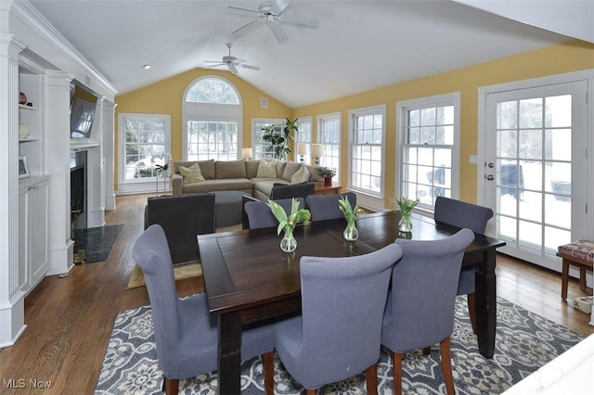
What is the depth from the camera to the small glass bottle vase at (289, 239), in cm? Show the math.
Edge pixels: (292, 227), (284, 252)
Actual size across the view ≈ 15.0 cm
Apparent size = √((292 − 284)² + (252 − 227)²) = 26 px
Focal length ≈ 320 px
Depth = focal length × actual size / apparent size = 320 × 15.0 / 26 = 184.6 cm
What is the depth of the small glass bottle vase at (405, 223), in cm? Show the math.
Edge pixels: (403, 211), (405, 233)
Actual size across the view ≈ 15.2 cm
Apparent size = √((405 − 403)² + (233 − 211)²) = 22 px
Depth = focal length × actual size / apparent size = 320 × 15.2 / 22 = 221.1 cm
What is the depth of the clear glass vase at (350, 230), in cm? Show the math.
Edge pixels: (351, 221), (351, 241)
Actual size across the view ≈ 12.8 cm
Apparent size = 241 − 221 = 20 px
Depth = focal length × actual size / apparent size = 320 × 12.8 / 20 = 204.8 cm
